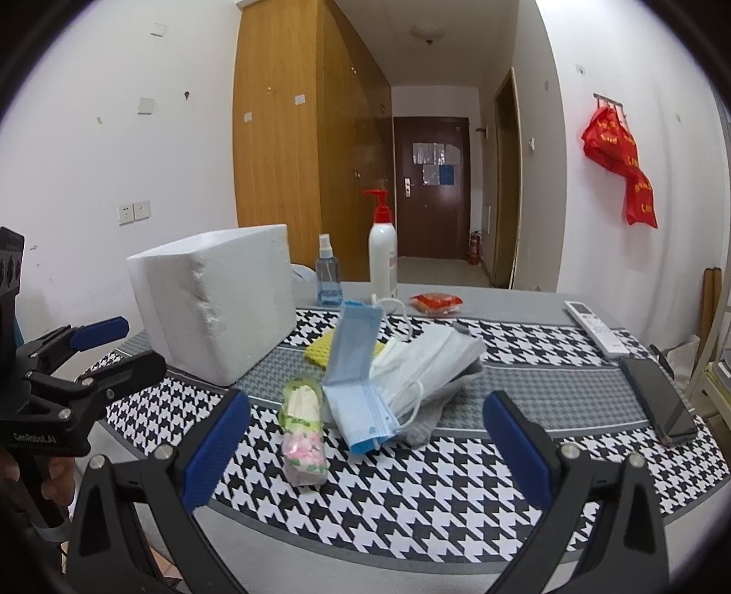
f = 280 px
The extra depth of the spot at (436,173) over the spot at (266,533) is 3242 mm.
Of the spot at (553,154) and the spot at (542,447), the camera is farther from the spot at (553,154).
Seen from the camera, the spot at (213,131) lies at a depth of 1195 mm.
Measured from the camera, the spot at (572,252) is 1075 mm away.
